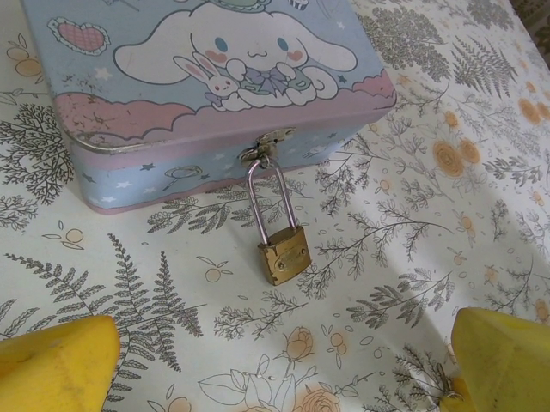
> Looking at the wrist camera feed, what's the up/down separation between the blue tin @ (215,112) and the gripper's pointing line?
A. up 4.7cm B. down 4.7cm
A. up 4.7cm
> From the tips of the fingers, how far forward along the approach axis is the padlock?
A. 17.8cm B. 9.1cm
B. 9.1cm
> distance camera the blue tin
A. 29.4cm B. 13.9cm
B. 13.9cm
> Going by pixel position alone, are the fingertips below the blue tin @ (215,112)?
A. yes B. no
A. yes
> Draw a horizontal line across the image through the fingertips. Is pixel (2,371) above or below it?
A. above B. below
B. below
